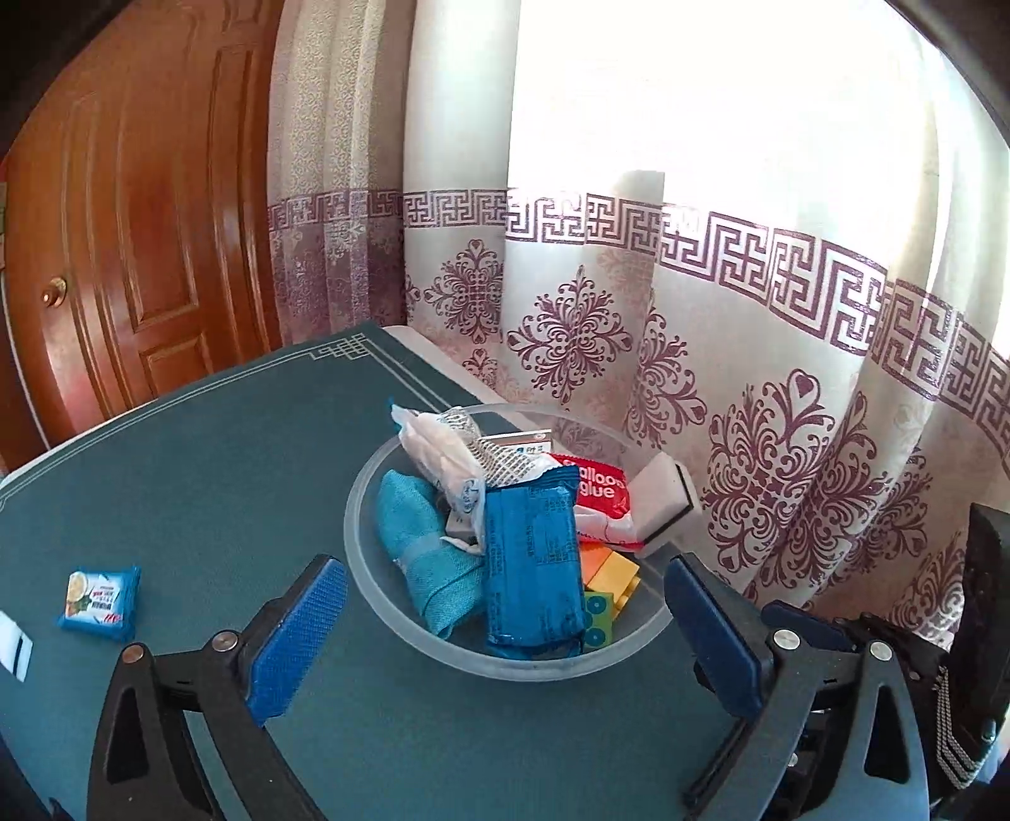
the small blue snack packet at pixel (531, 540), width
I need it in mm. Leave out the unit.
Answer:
45
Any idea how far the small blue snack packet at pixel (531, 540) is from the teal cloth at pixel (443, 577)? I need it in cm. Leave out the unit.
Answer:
4.9
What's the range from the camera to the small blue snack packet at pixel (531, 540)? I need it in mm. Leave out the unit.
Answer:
183
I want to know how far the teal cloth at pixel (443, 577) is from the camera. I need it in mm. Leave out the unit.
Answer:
187
